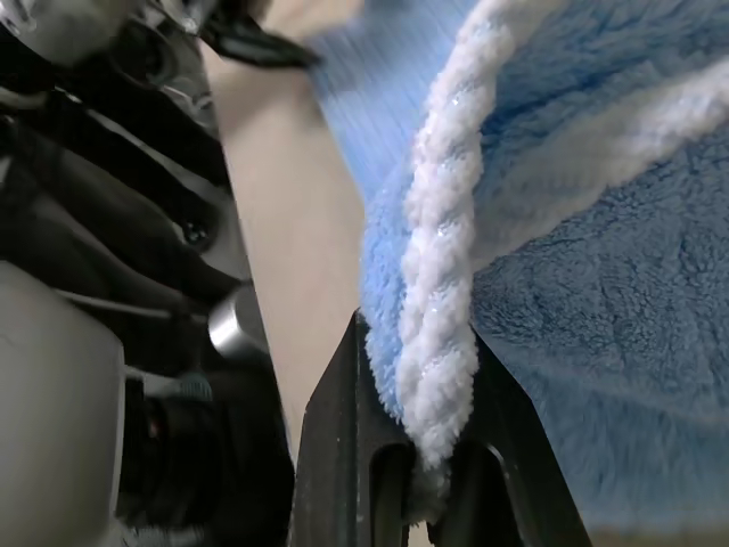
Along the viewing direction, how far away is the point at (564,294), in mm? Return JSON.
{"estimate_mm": 94}

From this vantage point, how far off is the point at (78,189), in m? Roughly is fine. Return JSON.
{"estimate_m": 0.82}

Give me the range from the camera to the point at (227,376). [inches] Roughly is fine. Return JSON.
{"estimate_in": 15}

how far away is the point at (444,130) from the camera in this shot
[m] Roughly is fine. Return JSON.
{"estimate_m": 0.06}

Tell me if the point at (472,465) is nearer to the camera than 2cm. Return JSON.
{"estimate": false}

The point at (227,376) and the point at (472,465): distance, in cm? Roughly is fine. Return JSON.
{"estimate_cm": 35}

